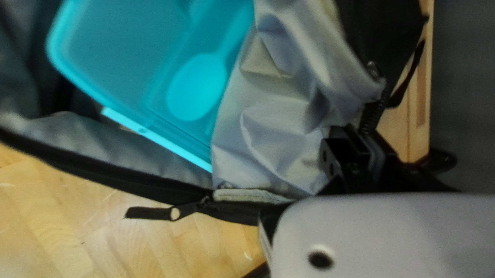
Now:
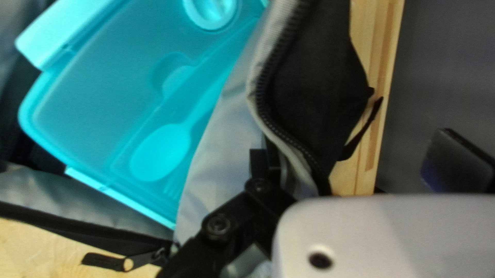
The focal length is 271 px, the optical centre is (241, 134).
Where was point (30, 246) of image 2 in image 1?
[85, 209]
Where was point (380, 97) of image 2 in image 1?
[422, 42]
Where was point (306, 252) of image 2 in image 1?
on the gripper
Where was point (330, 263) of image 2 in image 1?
on the gripper
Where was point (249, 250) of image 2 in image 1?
moved
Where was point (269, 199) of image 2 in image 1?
on the gripper
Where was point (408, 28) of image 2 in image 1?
out of view
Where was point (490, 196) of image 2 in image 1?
on the gripper
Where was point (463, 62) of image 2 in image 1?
out of view
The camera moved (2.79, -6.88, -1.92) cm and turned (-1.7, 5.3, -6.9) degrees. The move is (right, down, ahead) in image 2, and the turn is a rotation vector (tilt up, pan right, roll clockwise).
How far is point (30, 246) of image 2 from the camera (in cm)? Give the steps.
In image 1: (85, 209)
Lens distortion: small
Corrected for the turn = (85, 209) rotated by (1.7, -5.3, 6.9) degrees = (43, 183)
Disparity in y = 183 - 246 = -63 px
Pixels from centre = 183 - 134 = 49 px
Depth = (focal length * move down - pixels from centre * move ahead) / disparity = (271 * (-6.88) - 49 * (-1.92)) / (-63) = (-1864.48 - (-94.08)) / (-63) = -1770.4 / (-63) = 28.1 cm
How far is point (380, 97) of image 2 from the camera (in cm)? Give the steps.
In image 1: (422, 42)
Lens distortion: small
Corrected for the turn = (422, 42) rotated by (1.7, -5.3, 6.9) degrees = (399, 58)
Disparity in y = 58 - 97 = -39 px
Pixels from centre = 58 - 134 = -76 px
Depth = (focal length * move down - pixels from centre * move ahead) / disparity = (271 * (-6.88) - (-76) * (-1.92)) / (-39) = (-1864.48 - 145.92) / (-39) = -2010.4 / (-39) = 51.5 cm
